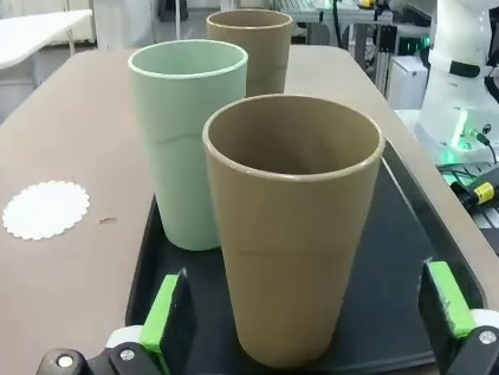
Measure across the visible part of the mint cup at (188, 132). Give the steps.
True span ≈ 17.3 cm
Endpoints: (188, 40), (188, 250)
Span in the image = 250 − 40 = 210 px
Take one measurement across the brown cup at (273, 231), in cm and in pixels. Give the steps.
True span ≈ 7.2 cm
Endpoints: (220, 240), (365, 218)
Span in the image = √((365 − 220)² + (240 − 218)²) = 147 px
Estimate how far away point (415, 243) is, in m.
0.36
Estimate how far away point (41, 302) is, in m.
0.28
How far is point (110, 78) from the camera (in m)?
0.71
